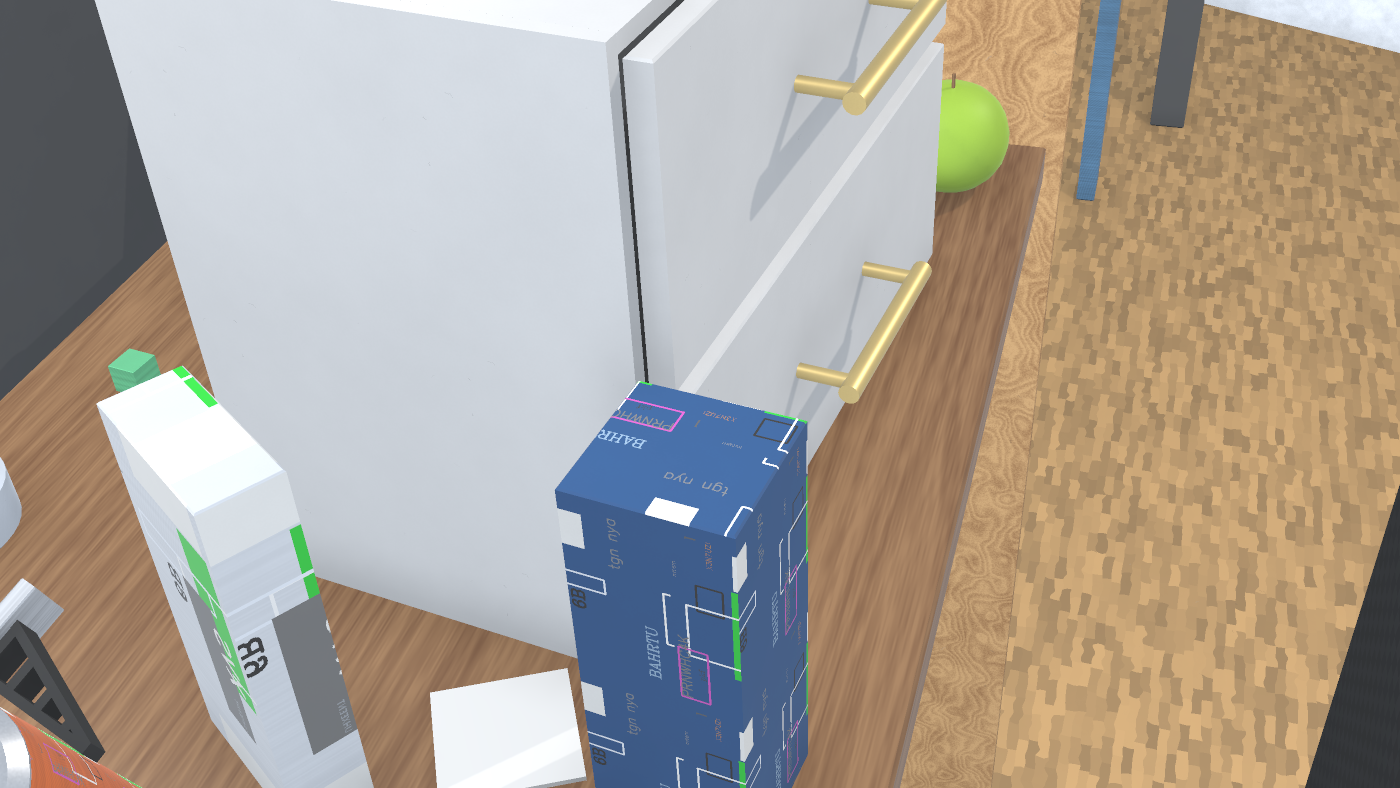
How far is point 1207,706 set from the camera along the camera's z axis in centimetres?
181.2

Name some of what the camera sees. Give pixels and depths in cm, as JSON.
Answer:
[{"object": "tile", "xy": [507, 734], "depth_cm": 69.4}]

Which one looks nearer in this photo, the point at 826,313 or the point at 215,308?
the point at 215,308

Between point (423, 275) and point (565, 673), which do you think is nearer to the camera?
point (423, 275)

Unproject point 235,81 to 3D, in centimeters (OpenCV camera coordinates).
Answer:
(-18.3, -12.3, 60.2)

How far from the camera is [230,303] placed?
26.93 inches

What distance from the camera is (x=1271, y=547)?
2018 mm

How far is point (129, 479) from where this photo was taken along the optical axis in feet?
2.00

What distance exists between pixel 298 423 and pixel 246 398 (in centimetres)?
2.9

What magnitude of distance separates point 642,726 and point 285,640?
0.471ft

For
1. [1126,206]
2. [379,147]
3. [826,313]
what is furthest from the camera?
[1126,206]

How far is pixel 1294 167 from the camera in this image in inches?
109.85

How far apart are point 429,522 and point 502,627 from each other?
6.6 centimetres

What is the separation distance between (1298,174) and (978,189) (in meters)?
1.95

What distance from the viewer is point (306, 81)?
0.59m

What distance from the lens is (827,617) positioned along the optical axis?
0.75m

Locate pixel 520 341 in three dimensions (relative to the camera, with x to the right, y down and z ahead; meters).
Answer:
(-0.073, -0.021, 0.621)

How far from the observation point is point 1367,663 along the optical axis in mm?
1227
